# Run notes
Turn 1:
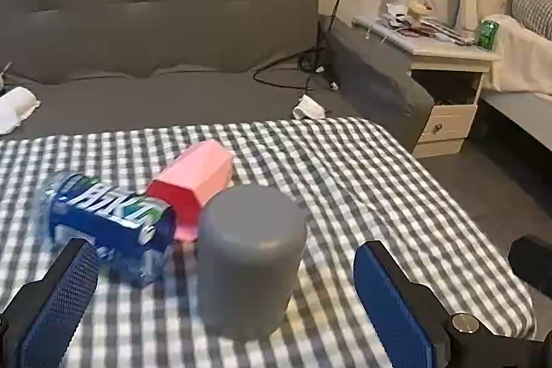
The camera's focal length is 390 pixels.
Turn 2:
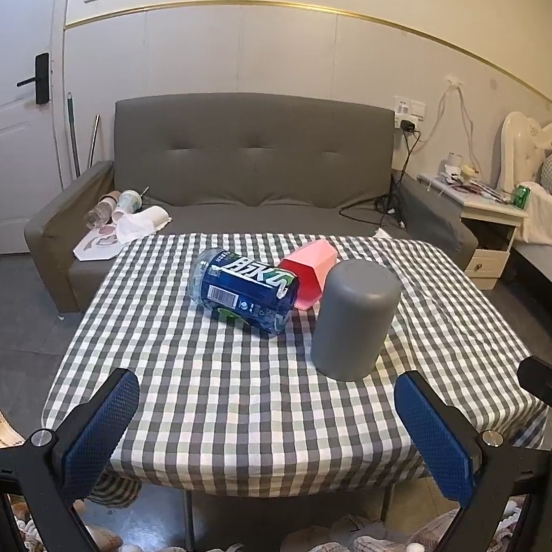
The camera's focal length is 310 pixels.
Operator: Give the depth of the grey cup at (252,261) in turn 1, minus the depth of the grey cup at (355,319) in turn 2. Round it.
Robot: -3 centimeters
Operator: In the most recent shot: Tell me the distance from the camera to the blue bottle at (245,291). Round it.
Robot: about 31 centimeters
